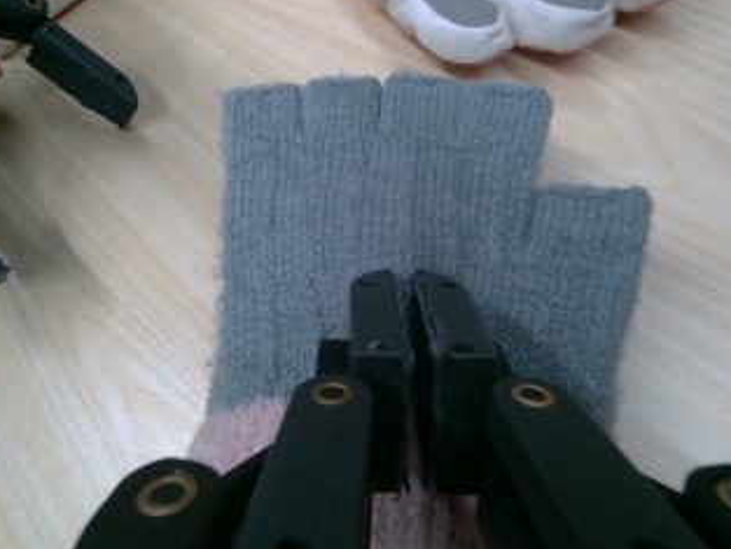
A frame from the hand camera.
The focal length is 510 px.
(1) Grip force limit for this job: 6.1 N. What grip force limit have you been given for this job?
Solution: 6.1 N
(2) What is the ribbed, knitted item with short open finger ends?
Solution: It is a fingerless glove.
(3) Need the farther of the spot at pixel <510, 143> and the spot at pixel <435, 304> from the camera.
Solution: I'd go with the spot at pixel <510, 143>.
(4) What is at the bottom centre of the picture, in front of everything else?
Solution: My black gripper jaws
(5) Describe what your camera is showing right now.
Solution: My black gripper is over a grey and pink knitted fingerless glove lying on a light wood-patterned surface, with part of a white and grey soft-looking object behind it and another black mechanical part to the left.
